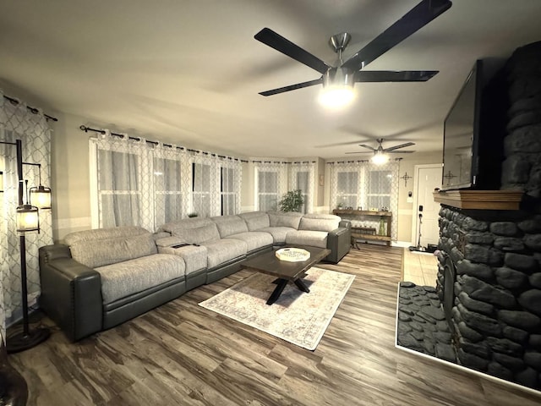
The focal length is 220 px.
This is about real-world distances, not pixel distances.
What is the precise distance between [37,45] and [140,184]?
2.36 m

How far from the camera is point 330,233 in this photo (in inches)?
173

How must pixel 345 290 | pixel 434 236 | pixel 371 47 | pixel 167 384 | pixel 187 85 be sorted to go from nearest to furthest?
pixel 371 47 < pixel 167 384 < pixel 187 85 < pixel 345 290 < pixel 434 236

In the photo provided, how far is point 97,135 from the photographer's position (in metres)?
3.17

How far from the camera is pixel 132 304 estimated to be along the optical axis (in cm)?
242

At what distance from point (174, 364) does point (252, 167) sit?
5.01m

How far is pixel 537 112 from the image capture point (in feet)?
4.95

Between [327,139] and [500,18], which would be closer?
[500,18]

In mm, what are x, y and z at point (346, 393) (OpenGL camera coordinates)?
(546, -1375, -1604)

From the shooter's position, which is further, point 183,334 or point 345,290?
point 345,290

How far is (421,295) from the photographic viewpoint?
120 inches

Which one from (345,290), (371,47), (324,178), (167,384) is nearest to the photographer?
(371,47)

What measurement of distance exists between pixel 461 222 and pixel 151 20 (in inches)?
113

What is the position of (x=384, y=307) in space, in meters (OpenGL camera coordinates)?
(1.41, -1.29, -2.76)

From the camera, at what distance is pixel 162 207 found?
404 cm

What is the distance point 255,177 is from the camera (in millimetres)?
6289

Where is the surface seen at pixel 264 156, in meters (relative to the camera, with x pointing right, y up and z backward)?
(-0.18, 1.29, -6.22)

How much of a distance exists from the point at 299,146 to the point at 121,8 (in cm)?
390

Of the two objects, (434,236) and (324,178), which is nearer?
(434,236)

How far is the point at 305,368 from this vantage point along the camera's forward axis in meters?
1.82

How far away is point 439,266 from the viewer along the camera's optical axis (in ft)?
9.75

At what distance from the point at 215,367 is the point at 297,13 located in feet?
8.35

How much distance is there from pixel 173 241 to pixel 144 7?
9.23 feet
